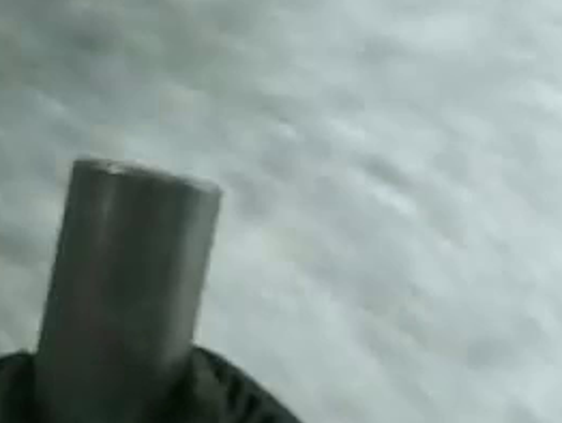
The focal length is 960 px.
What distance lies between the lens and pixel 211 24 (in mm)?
181

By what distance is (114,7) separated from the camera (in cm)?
17.5

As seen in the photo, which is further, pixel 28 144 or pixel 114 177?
pixel 28 144

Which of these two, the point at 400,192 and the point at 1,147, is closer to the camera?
the point at 1,147

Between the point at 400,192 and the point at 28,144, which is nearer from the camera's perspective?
the point at 28,144

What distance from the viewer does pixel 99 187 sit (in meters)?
0.11

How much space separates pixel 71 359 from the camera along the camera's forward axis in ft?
0.37

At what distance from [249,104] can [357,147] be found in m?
0.02

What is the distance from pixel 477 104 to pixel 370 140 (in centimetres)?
2.3

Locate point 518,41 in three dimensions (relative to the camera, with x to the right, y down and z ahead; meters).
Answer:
(0.046, -0.034, 0.198)

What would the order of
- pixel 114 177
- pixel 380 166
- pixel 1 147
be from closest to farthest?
pixel 114 177 → pixel 1 147 → pixel 380 166

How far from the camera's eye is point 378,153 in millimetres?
190

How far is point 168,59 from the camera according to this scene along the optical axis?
0.585 feet

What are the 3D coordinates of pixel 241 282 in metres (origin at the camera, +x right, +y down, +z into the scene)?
(-0.007, 0.013, 0.183)

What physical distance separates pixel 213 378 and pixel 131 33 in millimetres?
81

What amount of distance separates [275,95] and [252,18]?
0.01 meters

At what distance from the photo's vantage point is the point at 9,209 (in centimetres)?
17.0

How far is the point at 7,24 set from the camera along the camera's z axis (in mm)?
170

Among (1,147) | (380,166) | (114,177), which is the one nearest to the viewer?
(114,177)

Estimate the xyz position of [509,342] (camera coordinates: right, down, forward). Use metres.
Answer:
(0.044, 0.026, 0.199)

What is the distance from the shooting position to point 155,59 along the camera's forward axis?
178mm

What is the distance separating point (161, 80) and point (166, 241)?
0.236ft
